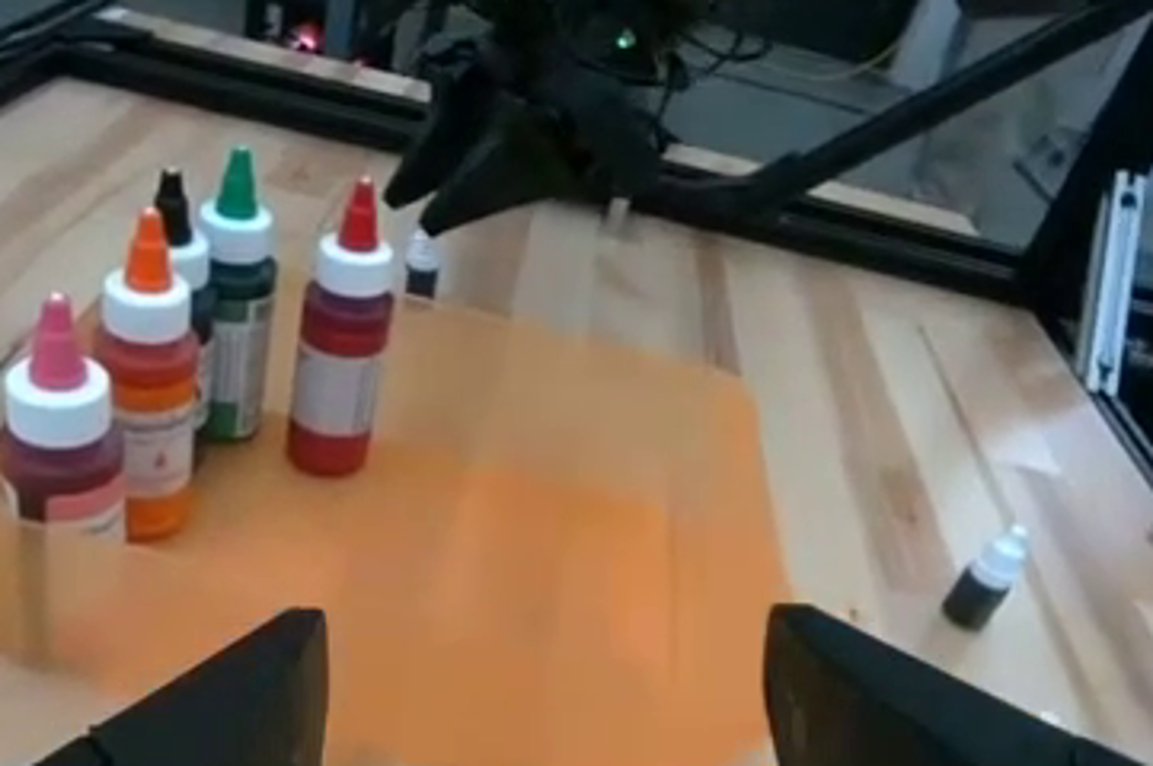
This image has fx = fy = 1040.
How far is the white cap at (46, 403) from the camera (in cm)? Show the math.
Actual span: about 2.7 cm
Opposite edges: (4, 403), (110, 403)
Span in pixels = 110 - 4 = 106 px
Depth = focal length * actual span / span in pixels = 1040 * 2.7 / 106 = 26.5 cm
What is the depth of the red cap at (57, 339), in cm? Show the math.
Actual span: about 2.4 cm
Opposite edges: (57, 295), (57, 387)
Span in pixels = 387 - 295 = 92 px
Depth = focal length * actual span / span in pixels = 1040 * 2.4 / 92 = 27.1 cm
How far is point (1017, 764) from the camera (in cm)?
6.9
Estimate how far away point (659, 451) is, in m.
0.45
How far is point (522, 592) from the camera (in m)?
0.40
